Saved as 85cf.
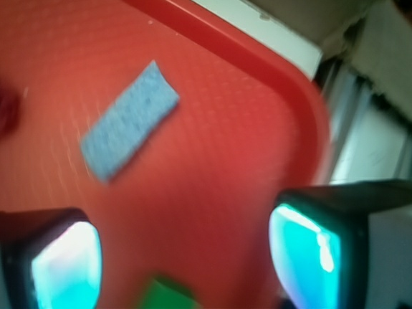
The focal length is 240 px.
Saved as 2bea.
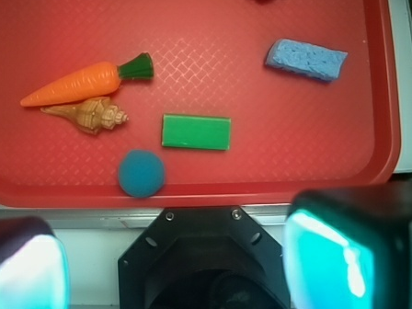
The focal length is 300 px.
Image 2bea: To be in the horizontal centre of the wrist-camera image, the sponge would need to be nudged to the left.
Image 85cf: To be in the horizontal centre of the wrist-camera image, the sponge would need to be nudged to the right.
